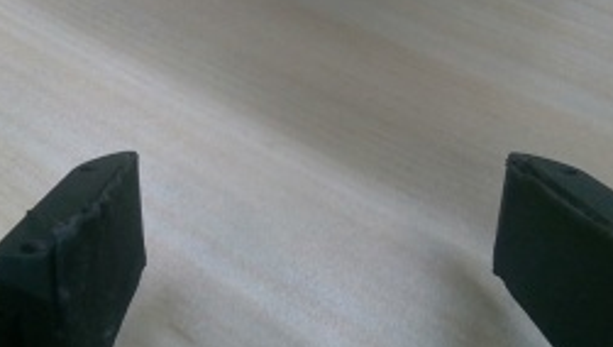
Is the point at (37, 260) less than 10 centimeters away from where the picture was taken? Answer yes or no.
Yes.

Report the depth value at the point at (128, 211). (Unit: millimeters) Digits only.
85

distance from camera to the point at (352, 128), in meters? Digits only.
0.13

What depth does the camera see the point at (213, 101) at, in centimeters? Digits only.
14

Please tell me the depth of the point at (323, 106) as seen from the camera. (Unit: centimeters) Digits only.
14

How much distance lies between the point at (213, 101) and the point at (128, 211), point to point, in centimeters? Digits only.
6

